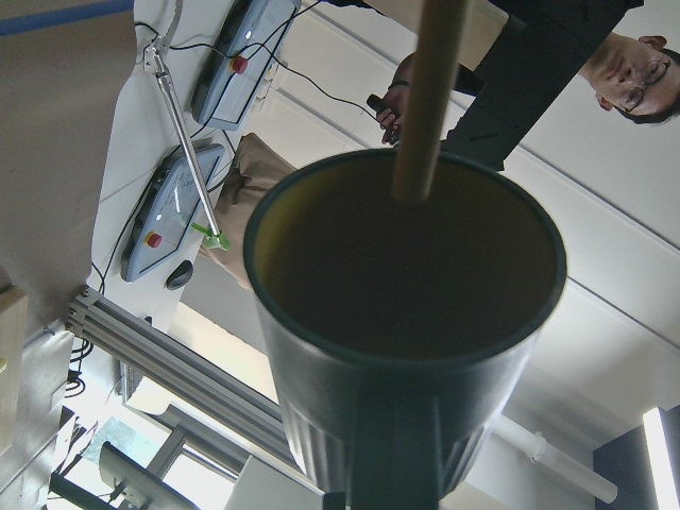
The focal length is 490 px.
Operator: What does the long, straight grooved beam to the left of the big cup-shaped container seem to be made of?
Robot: It seems to be made of metal, probably aluminium.
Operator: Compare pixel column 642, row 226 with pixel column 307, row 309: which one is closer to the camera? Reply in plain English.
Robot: Of pixel column 642, row 226 and pixel column 307, row 309, the shallower in depth is pixel column 307, row 309.
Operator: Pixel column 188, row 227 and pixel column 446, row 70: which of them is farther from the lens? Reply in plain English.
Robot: In terms of distance to the camera, between pixel column 188, row 227 and pixel column 446, row 70 the larger belongs to pixel column 188, row 227.
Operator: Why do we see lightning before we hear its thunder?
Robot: Light travels through air much faster than sound does.
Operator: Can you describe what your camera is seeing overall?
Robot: I see a tilted view of an indoor workspace, with a large grey cup-shaped container close to me and a tan rod reaching into it. Behind it are two handheld control panels with red buttons, a computer mouse and several cables. A person in dark clothing is at the upper right, and there is a bright window at the lower left.
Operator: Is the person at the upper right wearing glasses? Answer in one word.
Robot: Yes
